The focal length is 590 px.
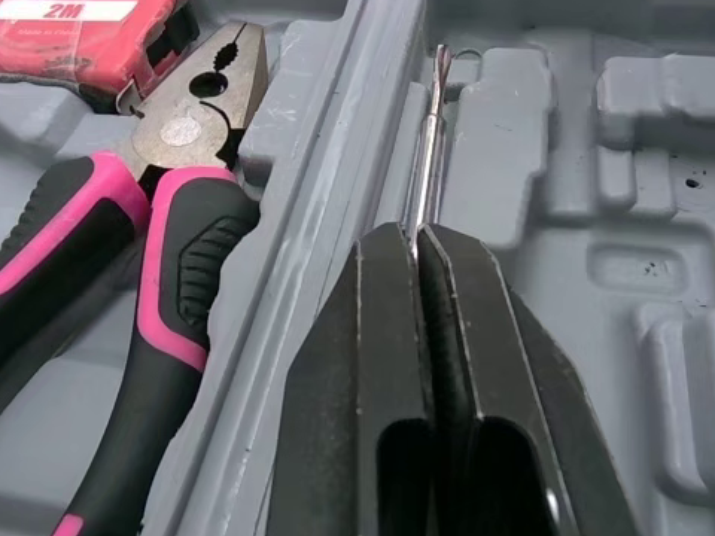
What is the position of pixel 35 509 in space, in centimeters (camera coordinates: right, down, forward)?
(-5.3, 4.0, 9.9)

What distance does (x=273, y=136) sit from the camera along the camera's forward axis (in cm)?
13.2

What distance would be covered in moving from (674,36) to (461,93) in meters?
0.065

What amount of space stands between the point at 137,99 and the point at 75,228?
53 millimetres

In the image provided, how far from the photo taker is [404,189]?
12.2cm

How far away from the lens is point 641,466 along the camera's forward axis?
3.42 inches

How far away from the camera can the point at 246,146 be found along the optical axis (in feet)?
0.429

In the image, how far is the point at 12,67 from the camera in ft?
0.507

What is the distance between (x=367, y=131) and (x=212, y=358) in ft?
0.195

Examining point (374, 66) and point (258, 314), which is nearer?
point (258, 314)

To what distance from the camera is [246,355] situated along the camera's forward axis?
102 mm

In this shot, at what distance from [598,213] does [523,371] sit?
6.5 cm

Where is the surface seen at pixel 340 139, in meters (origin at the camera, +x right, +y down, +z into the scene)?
(-0.004, -0.028, 0.129)

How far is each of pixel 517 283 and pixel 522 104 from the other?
44 mm

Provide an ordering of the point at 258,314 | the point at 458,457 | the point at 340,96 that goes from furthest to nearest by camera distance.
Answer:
the point at 340,96, the point at 258,314, the point at 458,457

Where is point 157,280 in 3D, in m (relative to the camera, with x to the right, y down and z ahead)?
(-0.036, 0.002, 0.108)

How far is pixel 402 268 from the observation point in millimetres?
85

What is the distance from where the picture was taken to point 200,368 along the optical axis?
101 millimetres

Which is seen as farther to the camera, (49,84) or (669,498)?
(49,84)

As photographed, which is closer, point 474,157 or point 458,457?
point 458,457

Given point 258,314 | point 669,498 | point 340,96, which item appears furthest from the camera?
point 340,96

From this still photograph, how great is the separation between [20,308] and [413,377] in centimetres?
8.4

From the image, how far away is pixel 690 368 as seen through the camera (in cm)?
8.8
